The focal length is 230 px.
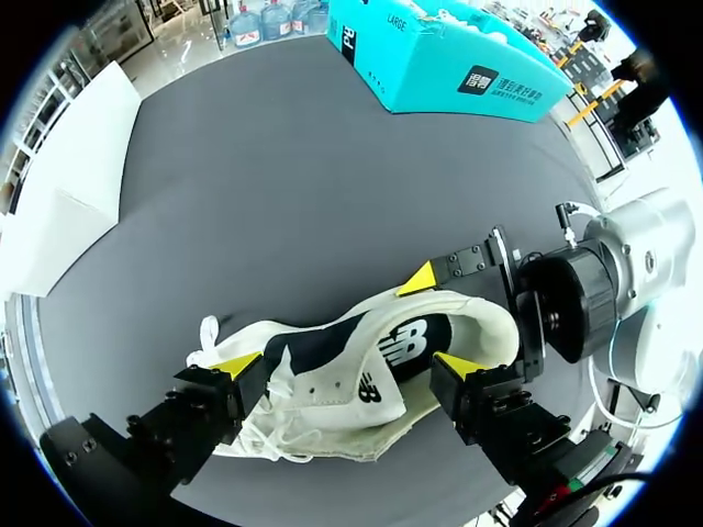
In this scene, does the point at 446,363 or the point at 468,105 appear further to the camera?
the point at 468,105

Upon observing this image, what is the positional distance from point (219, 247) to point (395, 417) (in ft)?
0.70

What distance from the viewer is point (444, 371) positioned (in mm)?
88

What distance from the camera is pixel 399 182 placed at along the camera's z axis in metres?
0.24

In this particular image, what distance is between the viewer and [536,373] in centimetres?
12.6

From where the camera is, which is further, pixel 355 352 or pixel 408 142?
pixel 408 142

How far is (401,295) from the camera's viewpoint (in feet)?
0.61

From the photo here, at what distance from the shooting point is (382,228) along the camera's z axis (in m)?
0.23

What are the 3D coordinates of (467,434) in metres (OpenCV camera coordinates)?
(0.043, 0.060, 0.060)

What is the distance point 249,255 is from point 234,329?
2.90 inches

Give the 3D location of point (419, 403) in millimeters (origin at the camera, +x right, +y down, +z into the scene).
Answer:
(47, 90, 133)

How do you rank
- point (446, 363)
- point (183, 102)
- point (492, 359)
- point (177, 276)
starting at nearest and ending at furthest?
point (446, 363) < point (492, 359) < point (177, 276) < point (183, 102)

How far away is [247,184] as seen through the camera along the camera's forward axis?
220 mm

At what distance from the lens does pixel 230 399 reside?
6.7 centimetres

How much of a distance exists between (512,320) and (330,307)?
15.2 centimetres

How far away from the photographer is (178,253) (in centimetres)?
20.0

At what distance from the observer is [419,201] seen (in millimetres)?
238

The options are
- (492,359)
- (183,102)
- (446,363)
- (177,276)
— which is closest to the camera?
(446,363)

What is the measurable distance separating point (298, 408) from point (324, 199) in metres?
0.19

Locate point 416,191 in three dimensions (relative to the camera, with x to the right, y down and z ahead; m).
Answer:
(0.075, -0.086, 0.240)

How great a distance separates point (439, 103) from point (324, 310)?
1.022ft

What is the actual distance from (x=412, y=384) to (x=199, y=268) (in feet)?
0.74

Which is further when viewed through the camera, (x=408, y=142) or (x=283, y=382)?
(x=408, y=142)
